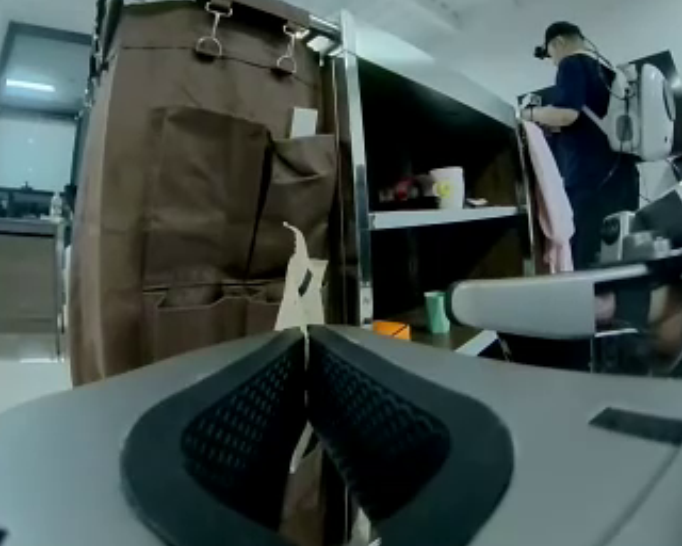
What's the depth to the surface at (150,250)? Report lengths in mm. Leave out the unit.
287
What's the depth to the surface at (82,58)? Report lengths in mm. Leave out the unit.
2329
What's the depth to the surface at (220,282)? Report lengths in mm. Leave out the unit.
360
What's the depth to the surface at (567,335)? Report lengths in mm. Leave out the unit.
150
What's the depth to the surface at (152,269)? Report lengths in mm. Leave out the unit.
298
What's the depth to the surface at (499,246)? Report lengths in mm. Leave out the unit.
1029
